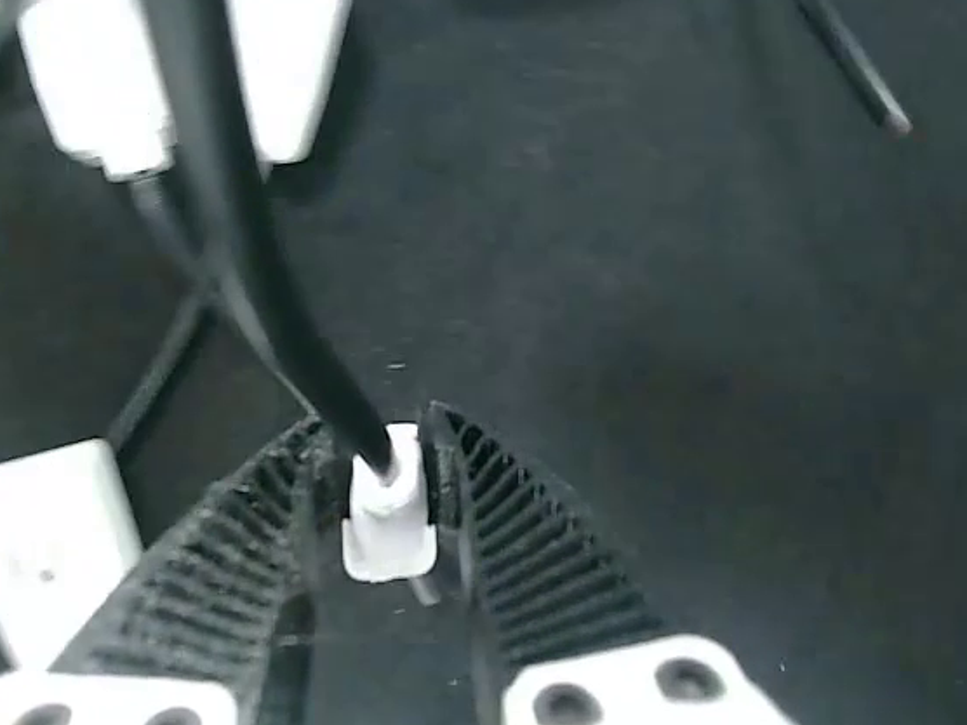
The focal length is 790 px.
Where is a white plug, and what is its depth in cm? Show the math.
Pixel: (390, 541)
Opposite edges: (350, 502), (426, 502)
Apparent size = 426 − 350 = 76 px
Real size ≈ 1.2 cm
Distance from the camera = focal length × real size ÷ apparent size = 790 × 1.2 ÷ 76 = 12.5 cm
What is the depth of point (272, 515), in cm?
10.3
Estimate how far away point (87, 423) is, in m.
0.205
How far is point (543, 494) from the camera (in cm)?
10.8
